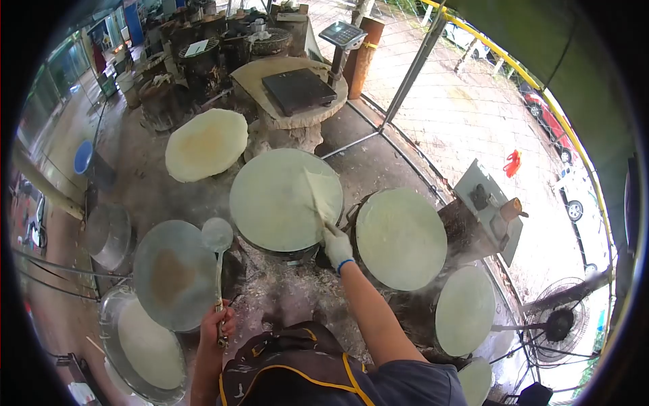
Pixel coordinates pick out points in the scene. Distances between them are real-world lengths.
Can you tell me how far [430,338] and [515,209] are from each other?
0.728 meters

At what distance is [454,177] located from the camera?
2169 mm

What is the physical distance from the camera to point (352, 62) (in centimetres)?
196.5

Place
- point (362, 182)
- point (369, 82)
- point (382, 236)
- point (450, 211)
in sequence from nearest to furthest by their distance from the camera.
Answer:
point (382, 236)
point (450, 211)
point (362, 182)
point (369, 82)

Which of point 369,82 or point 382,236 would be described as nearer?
point 382,236

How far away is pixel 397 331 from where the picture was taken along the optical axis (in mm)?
316

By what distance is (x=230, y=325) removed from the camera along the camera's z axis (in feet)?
1.155

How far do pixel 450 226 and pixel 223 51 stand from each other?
8.299 ft

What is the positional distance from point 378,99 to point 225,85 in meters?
2.005

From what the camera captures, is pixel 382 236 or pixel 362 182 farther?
pixel 362 182

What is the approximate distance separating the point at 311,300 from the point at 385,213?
90.3cm

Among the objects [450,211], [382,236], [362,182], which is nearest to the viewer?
[382,236]

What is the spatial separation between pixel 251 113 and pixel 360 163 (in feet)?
4.158

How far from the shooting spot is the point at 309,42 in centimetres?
196.1

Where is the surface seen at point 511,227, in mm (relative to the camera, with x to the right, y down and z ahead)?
(995, 112, 775)

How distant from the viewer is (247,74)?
1128mm

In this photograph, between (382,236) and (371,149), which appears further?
(371,149)

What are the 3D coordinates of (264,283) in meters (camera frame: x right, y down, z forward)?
(-0.430, 0.531, 1.320)

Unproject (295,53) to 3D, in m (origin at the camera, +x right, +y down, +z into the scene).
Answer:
(-0.371, -1.818, 1.954)

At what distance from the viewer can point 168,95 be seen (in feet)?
3.959

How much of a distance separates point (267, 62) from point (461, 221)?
5.353ft

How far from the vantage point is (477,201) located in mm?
729

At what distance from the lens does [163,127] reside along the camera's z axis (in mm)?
1483
